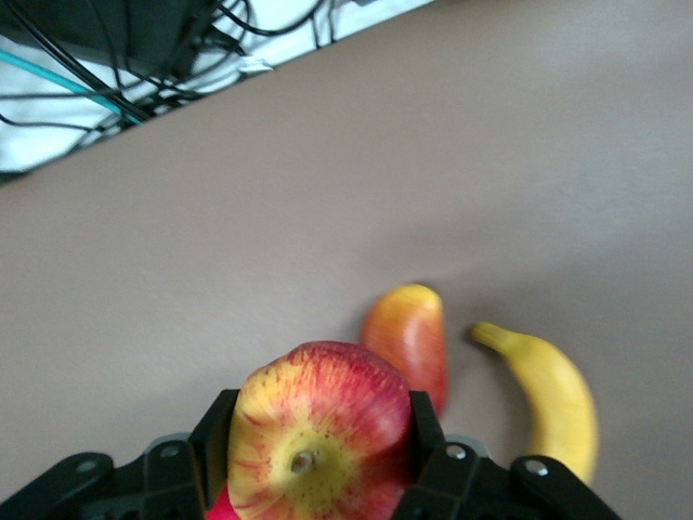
Query: Is point column 122, row 393 set back farther from the camera than the apple at column 319, row 434? Return a boolean.
Result: True
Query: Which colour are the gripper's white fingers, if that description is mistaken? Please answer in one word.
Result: Black
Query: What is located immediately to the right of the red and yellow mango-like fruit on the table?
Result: A banana
Query: Distance of point column 246, row 134 from the lens? Give it in centimetres. Number only.
Result: 35.9
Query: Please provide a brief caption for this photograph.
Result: Robotic gripper with fruit on a table
Query: Estimate the true distance between the apple at column 319, row 434 and point column 667, row 402. Give it in centimetres. Number only.
Result: 32.4
